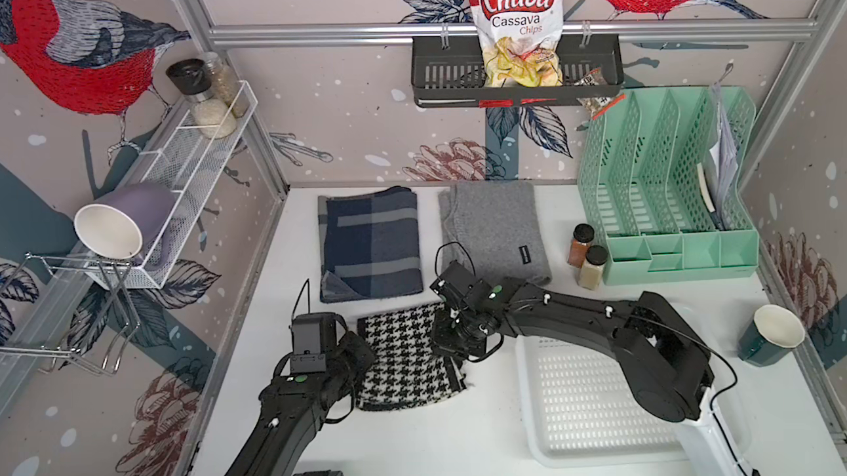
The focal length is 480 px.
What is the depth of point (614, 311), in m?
0.57
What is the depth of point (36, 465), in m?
0.61
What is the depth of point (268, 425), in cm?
54.7
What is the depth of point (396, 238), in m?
1.11
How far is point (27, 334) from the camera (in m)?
0.57
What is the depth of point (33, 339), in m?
0.56
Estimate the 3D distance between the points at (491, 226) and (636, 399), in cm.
59.0
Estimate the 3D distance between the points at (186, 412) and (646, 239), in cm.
96.5
